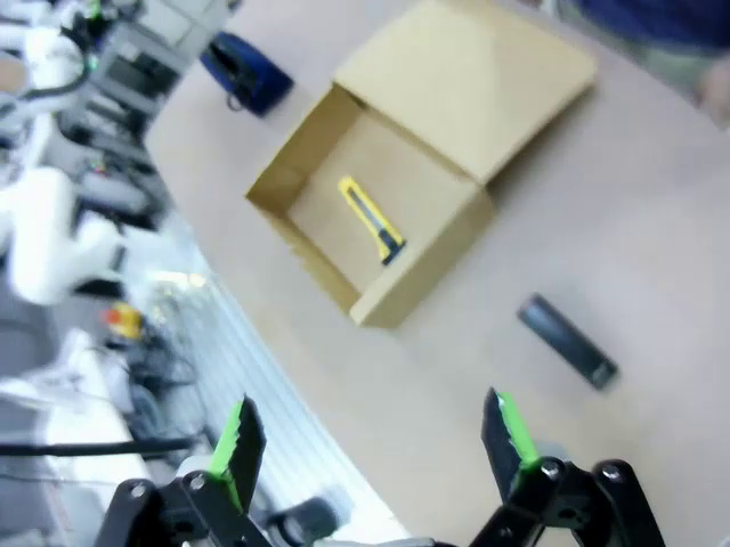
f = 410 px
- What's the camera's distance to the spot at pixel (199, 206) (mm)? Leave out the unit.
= 681
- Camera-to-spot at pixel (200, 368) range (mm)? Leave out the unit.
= 823
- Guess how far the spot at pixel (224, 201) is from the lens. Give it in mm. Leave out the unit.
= 648
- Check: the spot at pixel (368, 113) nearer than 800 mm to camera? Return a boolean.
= true
